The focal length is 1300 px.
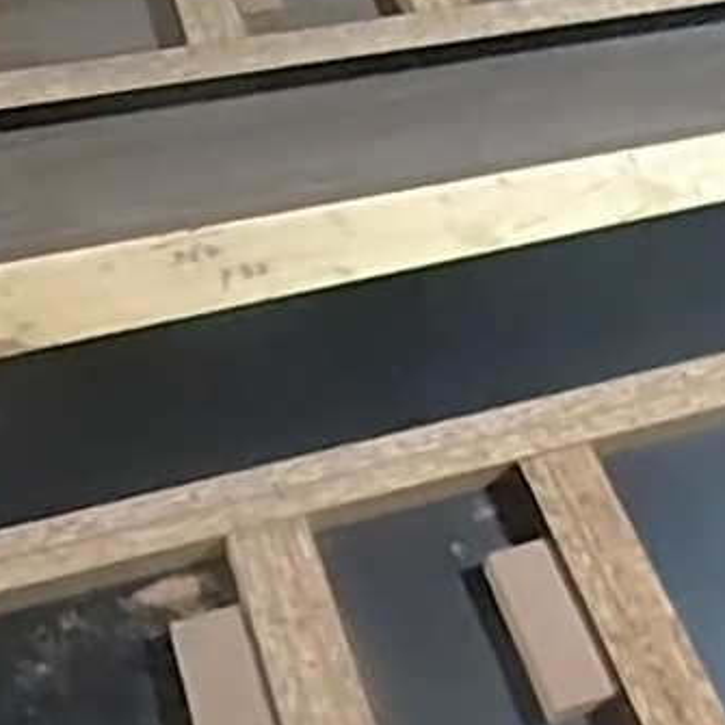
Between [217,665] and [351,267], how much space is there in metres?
0.265

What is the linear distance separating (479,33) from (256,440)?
0.309 m

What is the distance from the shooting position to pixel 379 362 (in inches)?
29.41

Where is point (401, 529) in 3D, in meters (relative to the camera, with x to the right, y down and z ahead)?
(0.019, 0.080, 0.628)

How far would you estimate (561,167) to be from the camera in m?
0.820

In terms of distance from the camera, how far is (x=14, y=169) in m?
0.772

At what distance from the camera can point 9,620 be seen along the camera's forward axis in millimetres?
584

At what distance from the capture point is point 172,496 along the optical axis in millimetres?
617

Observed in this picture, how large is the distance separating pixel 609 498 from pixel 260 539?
0.548 feet

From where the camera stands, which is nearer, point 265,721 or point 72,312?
point 265,721

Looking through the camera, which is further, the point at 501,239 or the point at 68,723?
the point at 501,239

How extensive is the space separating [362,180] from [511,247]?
0.374ft

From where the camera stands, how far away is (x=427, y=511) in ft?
2.082

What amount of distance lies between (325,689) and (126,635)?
9.8cm

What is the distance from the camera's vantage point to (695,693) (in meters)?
0.568

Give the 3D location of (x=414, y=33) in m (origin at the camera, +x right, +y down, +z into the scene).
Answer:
(0.033, -0.211, 0.826)

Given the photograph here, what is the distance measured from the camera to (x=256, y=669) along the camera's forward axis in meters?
0.570

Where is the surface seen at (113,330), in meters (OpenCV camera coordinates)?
(-0.138, -0.018, 0.724)

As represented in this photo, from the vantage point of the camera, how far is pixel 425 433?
64.0 cm
